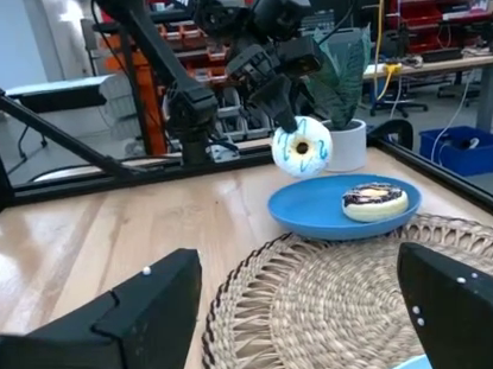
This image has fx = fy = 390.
If the white-frosted donut at pixel (374, 202) is the target, is a rightward correction in the camera view the wrong move? Answer: No
Measuring sideways from the white-frosted donut at pixel (374, 202), which edge of the frame, right or left, could a ruler reach in the shortest distance? Answer: Right
